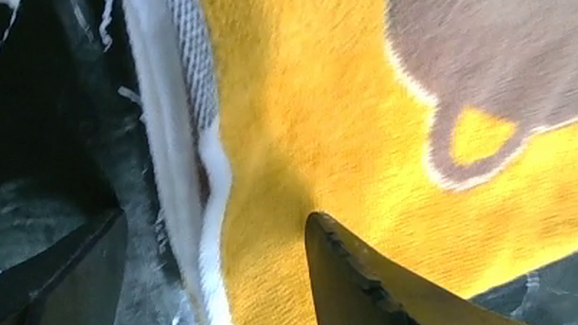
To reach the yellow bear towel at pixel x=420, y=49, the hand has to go right.
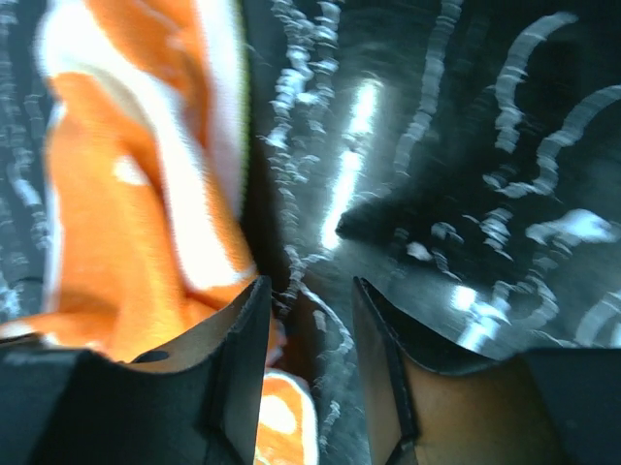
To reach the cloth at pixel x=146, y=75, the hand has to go left.
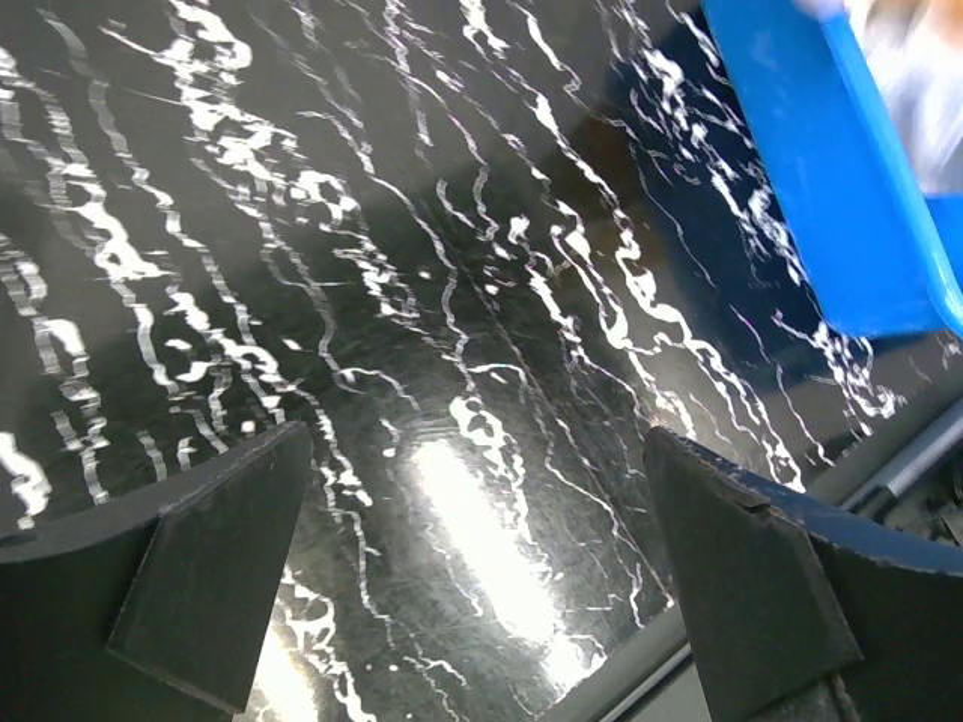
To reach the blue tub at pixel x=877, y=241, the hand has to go right.
